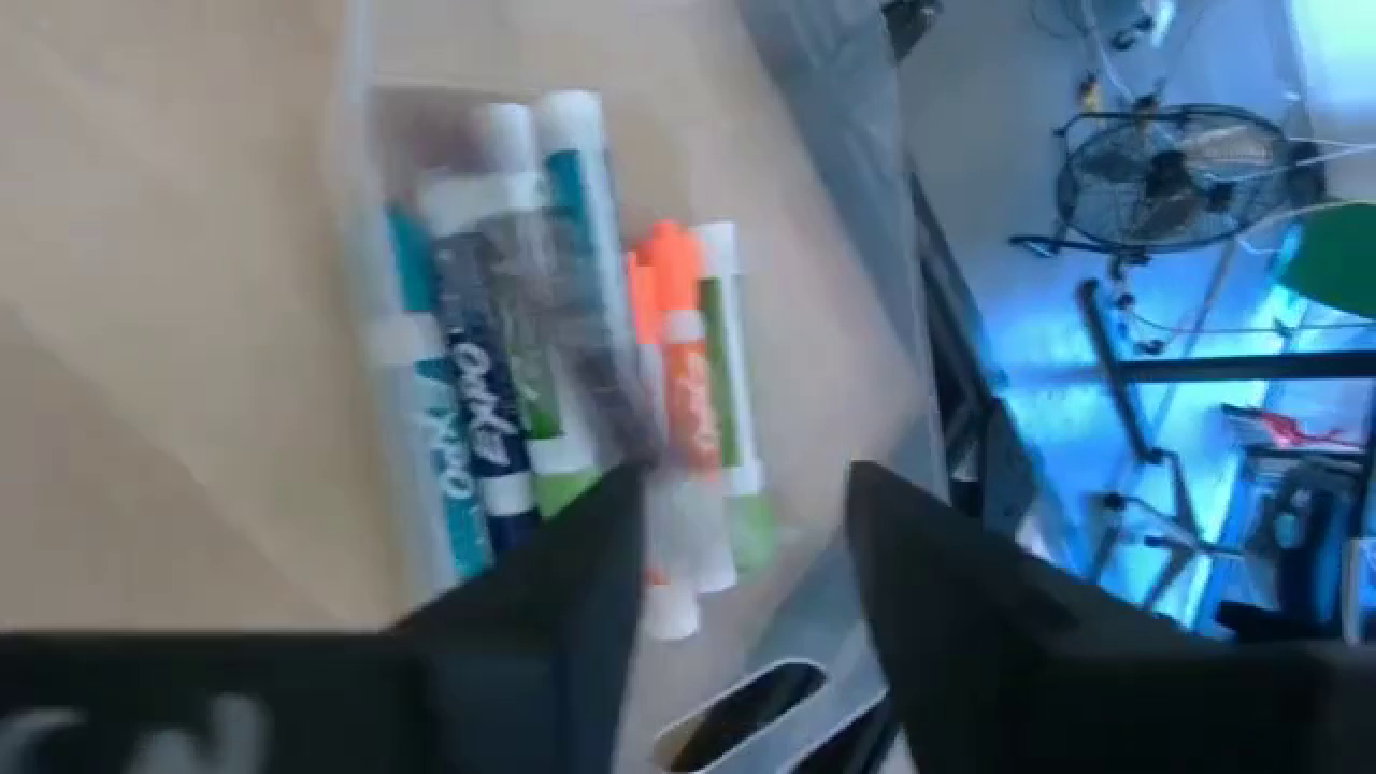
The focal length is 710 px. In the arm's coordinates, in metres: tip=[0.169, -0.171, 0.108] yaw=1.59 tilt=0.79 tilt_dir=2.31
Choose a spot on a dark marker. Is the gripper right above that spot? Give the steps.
Dark marker: pixel (562, 312)
Where the gripper would land: (526, 492)
Offset right in the picture ≈ 0.004 m
Offset up in the picture ≈ 0.044 m
Picture right, in the arm's axes = (cos(yaw), sin(yaw)) = (cos(1.59), sin(1.59)) = (-0.019, 1.000)
Picture up, in the arm's axes = (-sin(yaw), cos(yaw)) = (-1.000, -0.019)
Move = offset right * picture right + offset up * picture up = 0.004 * (-0.019, 1.000) + 0.044 * (-1.000, -0.019) = (-0.044, 0.003) m
New position = tip + move = (0.169, -0.171) + (-0.044, 0.003) = (0.125, -0.168) m
Length of the move = sqrt((-0.044)^2 + 0.003^2) = 0.044 m
Lined up (within 0.02 m)? 0.044 >= 0.02, so no
